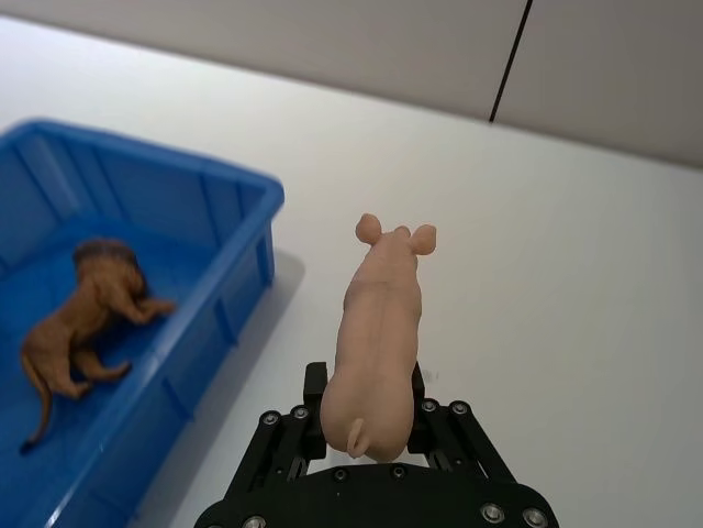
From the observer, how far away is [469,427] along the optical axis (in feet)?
0.462

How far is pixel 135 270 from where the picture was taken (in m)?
0.258

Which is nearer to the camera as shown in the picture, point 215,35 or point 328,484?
point 328,484

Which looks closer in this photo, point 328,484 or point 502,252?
point 328,484

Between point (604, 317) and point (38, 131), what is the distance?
38.6cm

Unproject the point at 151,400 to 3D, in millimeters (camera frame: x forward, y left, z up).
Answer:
(182, 84, -58)

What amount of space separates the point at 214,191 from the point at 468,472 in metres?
0.206

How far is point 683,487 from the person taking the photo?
21.8cm

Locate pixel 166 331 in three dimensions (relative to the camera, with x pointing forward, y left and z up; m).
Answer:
(0.181, 0.077, -0.028)

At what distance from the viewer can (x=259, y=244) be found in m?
0.251

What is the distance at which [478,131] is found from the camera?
16.84 inches

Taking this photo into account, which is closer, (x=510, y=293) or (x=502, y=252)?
(x=510, y=293)

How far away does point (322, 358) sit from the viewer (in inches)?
10.14

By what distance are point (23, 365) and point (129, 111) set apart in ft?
0.967

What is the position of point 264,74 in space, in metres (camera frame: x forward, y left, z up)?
(0.479, 0.095, 0.211)

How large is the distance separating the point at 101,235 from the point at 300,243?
140 mm

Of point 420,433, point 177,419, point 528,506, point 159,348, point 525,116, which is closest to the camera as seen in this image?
point 528,506

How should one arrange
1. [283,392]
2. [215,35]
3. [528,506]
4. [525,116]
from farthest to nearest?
[215,35] > [525,116] > [283,392] > [528,506]

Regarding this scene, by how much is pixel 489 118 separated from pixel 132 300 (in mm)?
374

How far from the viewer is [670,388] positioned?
9.99 inches

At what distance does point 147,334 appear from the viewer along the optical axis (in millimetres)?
255

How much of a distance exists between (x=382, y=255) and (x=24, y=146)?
0.247 meters

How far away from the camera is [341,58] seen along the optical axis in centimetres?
45.2
